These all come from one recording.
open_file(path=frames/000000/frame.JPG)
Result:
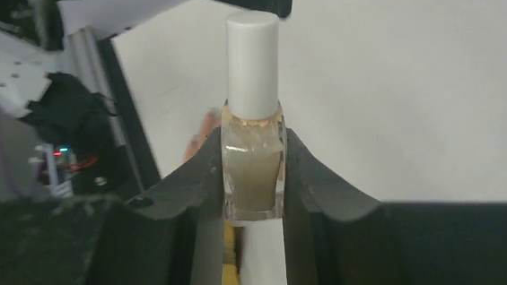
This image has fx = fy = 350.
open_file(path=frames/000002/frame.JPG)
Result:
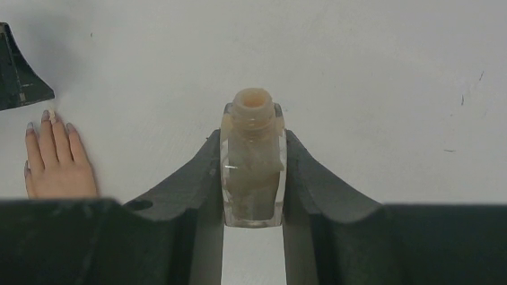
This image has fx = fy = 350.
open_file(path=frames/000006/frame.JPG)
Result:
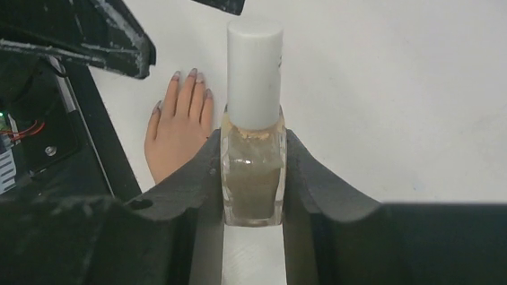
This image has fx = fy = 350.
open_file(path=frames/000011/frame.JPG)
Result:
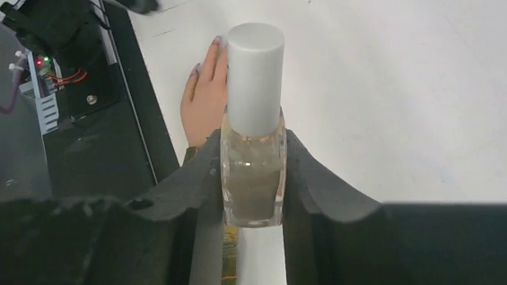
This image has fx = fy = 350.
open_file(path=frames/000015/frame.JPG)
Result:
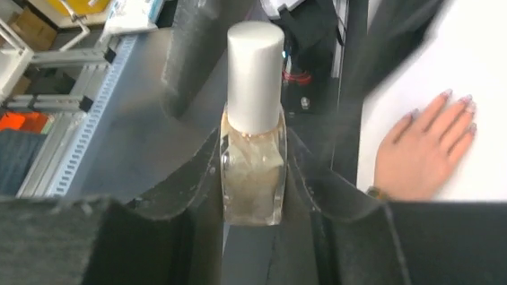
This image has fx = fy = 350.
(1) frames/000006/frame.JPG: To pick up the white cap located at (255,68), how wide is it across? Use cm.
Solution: 1.6 cm
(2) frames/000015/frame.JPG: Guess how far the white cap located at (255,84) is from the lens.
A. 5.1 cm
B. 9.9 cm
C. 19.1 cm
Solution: B
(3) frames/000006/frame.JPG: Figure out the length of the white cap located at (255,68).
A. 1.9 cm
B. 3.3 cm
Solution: B
